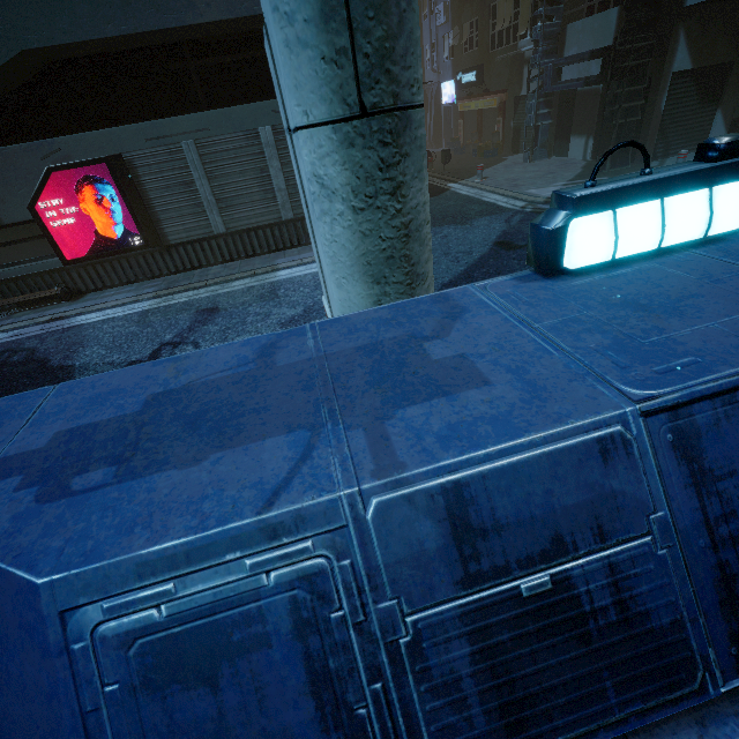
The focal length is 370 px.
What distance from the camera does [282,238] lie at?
34.7ft

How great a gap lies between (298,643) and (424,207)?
2382mm

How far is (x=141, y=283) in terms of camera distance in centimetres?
1022

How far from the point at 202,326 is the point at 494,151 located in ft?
63.1

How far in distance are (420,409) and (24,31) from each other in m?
11.7

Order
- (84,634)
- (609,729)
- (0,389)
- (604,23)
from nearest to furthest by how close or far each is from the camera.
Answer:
1. (84,634)
2. (609,729)
3. (0,389)
4. (604,23)

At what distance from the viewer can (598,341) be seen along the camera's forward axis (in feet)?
4.99

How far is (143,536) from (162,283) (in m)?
10.5

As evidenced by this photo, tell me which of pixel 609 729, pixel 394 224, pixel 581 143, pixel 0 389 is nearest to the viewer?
pixel 609 729

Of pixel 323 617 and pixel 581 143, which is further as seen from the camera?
pixel 581 143

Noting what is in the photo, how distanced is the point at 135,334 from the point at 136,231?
3.96 meters

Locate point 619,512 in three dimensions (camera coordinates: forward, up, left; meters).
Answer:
(1.17, -0.45, -0.79)

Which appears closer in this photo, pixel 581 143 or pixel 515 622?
pixel 515 622

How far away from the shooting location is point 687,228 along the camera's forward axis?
79.4 inches

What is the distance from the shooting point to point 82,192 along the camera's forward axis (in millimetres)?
9039

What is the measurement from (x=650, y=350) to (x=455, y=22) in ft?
96.1

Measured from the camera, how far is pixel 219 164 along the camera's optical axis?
9328 millimetres

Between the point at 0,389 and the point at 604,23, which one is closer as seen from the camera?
the point at 0,389

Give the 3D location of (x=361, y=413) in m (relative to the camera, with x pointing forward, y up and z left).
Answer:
(1.37, -0.17, 0.03)

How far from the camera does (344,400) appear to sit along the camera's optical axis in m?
1.46

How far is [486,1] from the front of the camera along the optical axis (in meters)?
18.8

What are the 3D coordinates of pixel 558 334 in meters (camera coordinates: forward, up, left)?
(1.61, 0.15, -0.82)

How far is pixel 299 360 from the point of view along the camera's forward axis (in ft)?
5.76
